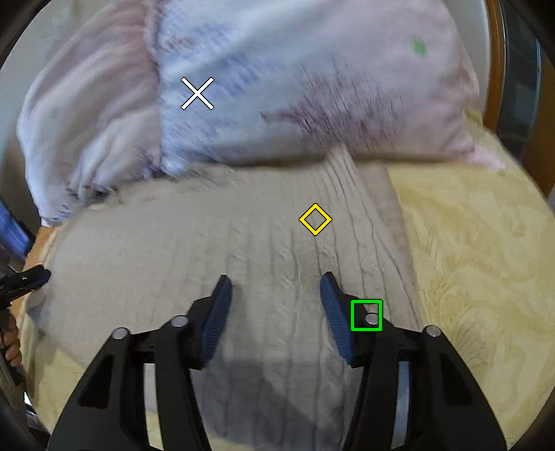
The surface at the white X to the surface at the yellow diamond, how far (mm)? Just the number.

180

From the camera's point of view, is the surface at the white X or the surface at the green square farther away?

surface at the white X

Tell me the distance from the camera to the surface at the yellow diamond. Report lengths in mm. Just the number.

148

